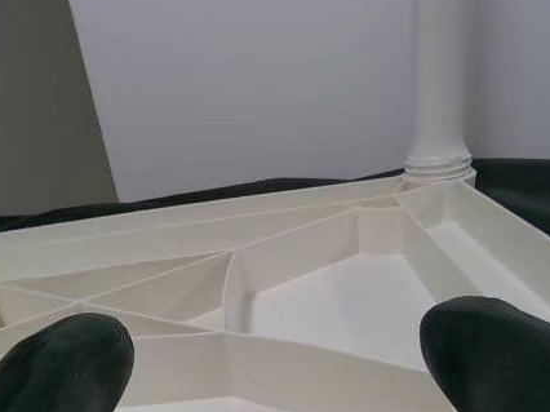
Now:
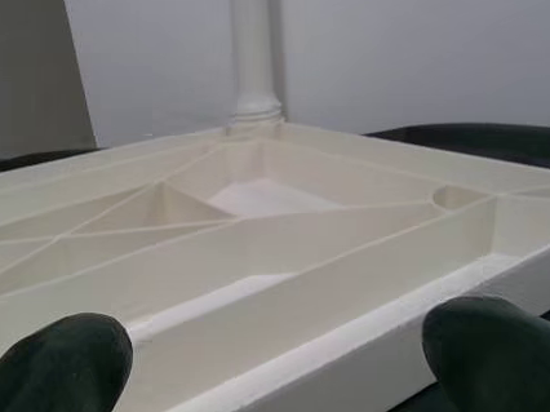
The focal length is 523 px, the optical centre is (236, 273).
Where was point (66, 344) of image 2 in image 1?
on the gripper
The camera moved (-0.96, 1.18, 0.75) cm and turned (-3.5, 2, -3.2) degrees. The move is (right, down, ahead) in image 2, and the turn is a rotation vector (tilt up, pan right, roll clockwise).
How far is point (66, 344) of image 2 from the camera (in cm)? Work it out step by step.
In image 1: it moves with the camera, so can't triangulate
Depth by eye ~ 8.0 cm
